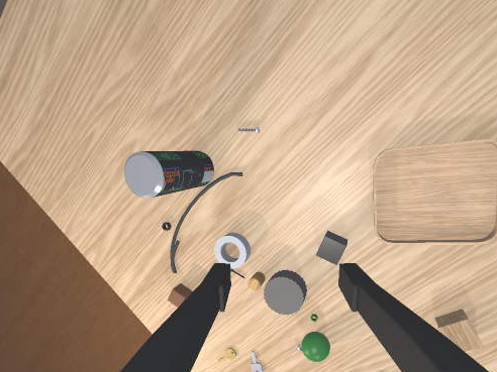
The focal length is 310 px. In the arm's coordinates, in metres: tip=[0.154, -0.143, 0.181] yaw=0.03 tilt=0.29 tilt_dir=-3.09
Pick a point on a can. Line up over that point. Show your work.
Can: pixel (167, 171)
Spot straight below the gripper: (330, 200)
Gap right in the image ≈ -0.173 m
Gap up in the image ≈ 0.044 m
Image right, in the arm's axes = (cos(yaw), sin(yaw)) = (cos(0.03), sin(0.03)) = (1.000, 0.030)
Image up, in the arm's axes = (-sin(yaw), cos(yaw)) = (-0.030, 1.000)
Move = gap right × image right + gap up × image up = -0.173 × (1.000, 0.030) + 0.044 × (-0.030, 1.000) = (-0.174, 0.039) m
Target = tip + move = (0.154, -0.143) + (-0.174, 0.039) = (-0.020, -0.104) m
Distance to move = √((-0.174)² + 0.039²) = 0.178 m
Lined up already (within 0.02 m)? 0.178 ≥ 0.02, so no
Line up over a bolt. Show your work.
Bolt: pixel (256, 129)
Spot straight below the gripper: (330, 200)
Gap right in the image ≈ -0.104 m
Gap up in the image ≈ 0.095 m
Image right, in the arm's axes = (cos(yaw), sin(yaw)) = (cos(0.03), sin(0.03)) = (1.000, 0.030)
Image up, in the arm's axes = (-sin(yaw), cos(yaw)) = (-0.030, 1.000)
Move = gap right × image right + gap up × image up = -0.104 × (1.000, 0.030) + 0.095 × (-0.030, 1.000) = (-0.107, 0.092) m
Target = tip + move = (0.154, -0.143) + (-0.107, 0.092) = (0.047, -0.051) m
Distance to move = √((-0.107)² + 0.092²) = 0.141 m
Lined up already (within 0.02 m)? 0.141 ≥ 0.02, so no
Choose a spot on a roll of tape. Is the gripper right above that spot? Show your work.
Roll of tape: pixel (225, 256)
Spot straight below the gripper: (330, 200)
Gap right in the image ≈ -0.156 m
Gap up in the image ≈ -0.094 m
Image right, in the arm's axes = (cos(yaw), sin(yaw)) = (cos(0.03), sin(0.03)) = (1.000, 0.030)
Image up, in the arm's axes = (-sin(yaw), cos(yaw)) = (-0.030, 1.000)
Move = gap right × image right + gap up × image up = -0.156 × (1.000, 0.030) + (-0.094) × (-0.030, 1.000) = (-0.153, -0.099) m
Target = tip + move = (0.154, -0.143) + (-0.153, -0.099) = (0.001, -0.242) m
Distance to move = √((-0.153)² + (-0.099)²) = 0.182 m
Lined up (within 0.02 m)? 0.182 ≥ 0.02, so no
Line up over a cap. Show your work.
Cap: pixel (285, 292)
Spot straight below the gripper: (330, 200)
Gap right in the image ≈ -0.055 m
Gap up in the image ≈ -0.134 m
Image right, in the arm's axes = (cos(yaw), sin(yaw)) = (cos(0.03), sin(0.03)) = (1.000, 0.030)
Image up, in the arm's axes = (-sin(yaw), cos(yaw)) = (-0.030, 1.000)
Move = gap right × image right + gap up × image up = -0.055 × (1.000, 0.030) + (-0.134) × (-0.030, 1.000) = (-0.051, -0.136) m
Target = tip + move = (0.154, -0.143) + (-0.051, -0.136) = (0.103, -0.279) m
Distance to move = √((-0.051)² + (-0.136)²) = 0.145 m
Lined up already (within 0.02 m)? 0.145 ≥ 0.02, so no
